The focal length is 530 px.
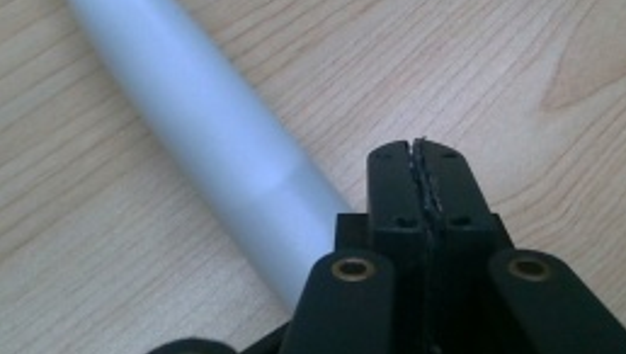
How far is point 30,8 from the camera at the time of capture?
0.154 m

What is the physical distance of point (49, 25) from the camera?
15.2 cm

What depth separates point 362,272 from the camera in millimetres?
74

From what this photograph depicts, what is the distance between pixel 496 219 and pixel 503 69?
74mm

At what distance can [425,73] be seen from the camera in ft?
0.474

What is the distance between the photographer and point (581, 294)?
6.5 centimetres

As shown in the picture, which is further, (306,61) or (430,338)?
(306,61)

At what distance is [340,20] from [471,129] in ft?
0.160

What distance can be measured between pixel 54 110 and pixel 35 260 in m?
0.039

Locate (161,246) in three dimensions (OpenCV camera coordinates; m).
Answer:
(-0.036, 0.017, 0.132)

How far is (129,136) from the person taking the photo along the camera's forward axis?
14.1cm

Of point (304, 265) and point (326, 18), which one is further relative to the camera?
point (326, 18)

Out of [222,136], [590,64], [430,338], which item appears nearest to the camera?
[430,338]

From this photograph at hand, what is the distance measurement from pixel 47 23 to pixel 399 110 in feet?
0.333

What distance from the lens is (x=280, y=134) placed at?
12.8 cm

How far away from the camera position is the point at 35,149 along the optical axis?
14.1cm

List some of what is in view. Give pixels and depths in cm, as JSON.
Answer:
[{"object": "white stick", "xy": [171, 93], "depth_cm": 12.7}]

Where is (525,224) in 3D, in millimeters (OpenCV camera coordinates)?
(54, 12, 131)
